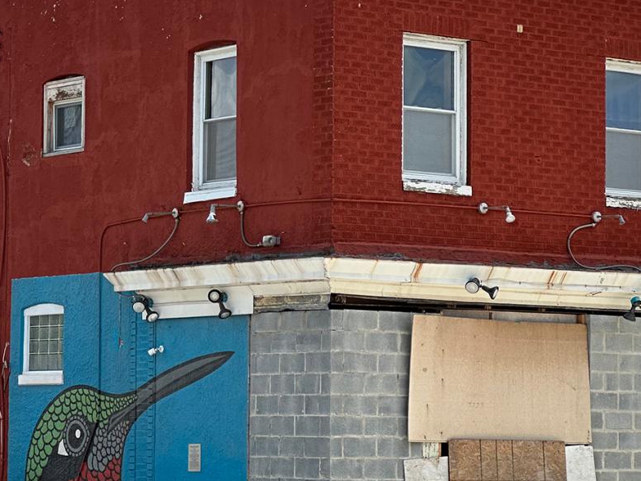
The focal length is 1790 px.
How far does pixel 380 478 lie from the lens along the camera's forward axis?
18.0 metres

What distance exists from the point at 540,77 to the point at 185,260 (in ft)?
14.2

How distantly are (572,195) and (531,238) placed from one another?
735 mm

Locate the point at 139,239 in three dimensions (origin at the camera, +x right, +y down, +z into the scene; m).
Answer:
(-2.04, -0.01, 20.31)

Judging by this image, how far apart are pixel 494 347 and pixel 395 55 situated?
3.24 m

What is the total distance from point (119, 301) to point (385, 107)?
4.19 m

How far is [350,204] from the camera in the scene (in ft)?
59.3

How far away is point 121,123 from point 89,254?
1604mm

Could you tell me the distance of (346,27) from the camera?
1818 cm

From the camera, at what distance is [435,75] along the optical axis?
18.9m

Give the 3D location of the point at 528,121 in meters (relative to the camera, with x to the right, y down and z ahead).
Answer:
(2.22, -1.27, 19.13)

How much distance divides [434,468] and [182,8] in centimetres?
584

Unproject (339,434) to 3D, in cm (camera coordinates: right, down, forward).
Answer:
(19, 192, 1779)

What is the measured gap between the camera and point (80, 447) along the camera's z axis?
20.8 metres

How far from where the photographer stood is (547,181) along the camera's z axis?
19.2m

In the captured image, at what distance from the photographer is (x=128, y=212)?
20.5m

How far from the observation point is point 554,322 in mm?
19366

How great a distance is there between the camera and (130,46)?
2064 centimetres
